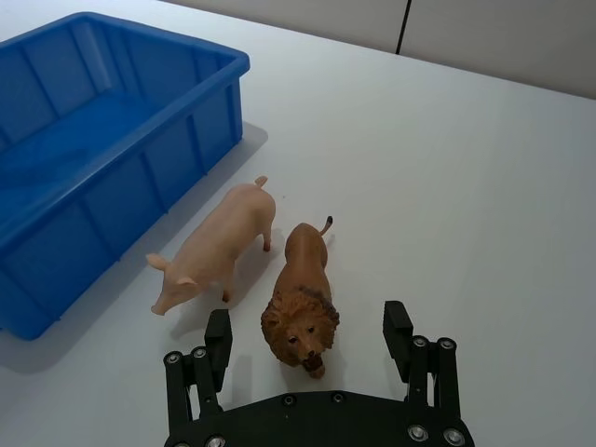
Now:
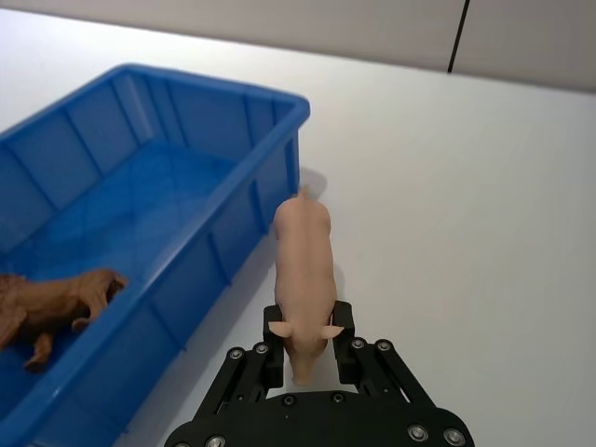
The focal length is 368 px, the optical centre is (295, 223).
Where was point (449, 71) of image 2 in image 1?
[397, 52]
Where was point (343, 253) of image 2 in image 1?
[272, 195]
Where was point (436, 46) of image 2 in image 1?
[385, 27]
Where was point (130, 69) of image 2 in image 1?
[88, 16]
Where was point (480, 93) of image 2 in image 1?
[419, 73]
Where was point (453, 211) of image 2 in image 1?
[375, 167]
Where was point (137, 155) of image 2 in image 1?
[94, 102]
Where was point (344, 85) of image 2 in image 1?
[298, 56]
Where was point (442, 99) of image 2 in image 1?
[385, 75]
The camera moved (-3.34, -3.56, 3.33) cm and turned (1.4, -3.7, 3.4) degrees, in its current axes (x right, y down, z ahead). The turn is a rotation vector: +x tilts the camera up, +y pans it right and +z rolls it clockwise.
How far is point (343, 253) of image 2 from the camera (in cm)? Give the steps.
In image 1: (272, 195)
Lens distortion: small
Corrected for the turn = (272, 195) rotated by (-1.4, 3.7, -3.4) degrees = (294, 205)
Shift in x = 294 - 343 = -49 px
Pixels from centre = 294 - 295 = -1 px
Depth = (focal length · move right - pixels from centre · move ahead) / shift = (368 · (-3.34) - (-1) · 3.33) / (-49) = (-1229.12 - (-3.33)) / (-49) = -1225.79 / (-49) = 25.0 cm
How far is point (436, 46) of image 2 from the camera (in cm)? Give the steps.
In image 1: (385, 27)
Lens distortion: small
Corrected for the turn = (385, 27) rotated by (-1.4, 3.7, -3.4) degrees = (398, 30)
Shift in x = 398 - 436 = -38 px
Pixels from centre = 398 - 295 = 103 px
Depth = (focal length · move right - pixels from centre · move ahead) / shift = (368 · (-3.34) - 103 · 3.33) / (-38) = (-1229.12 - 342.99) / (-38) = -1572.11 / (-38) = 41.4 cm
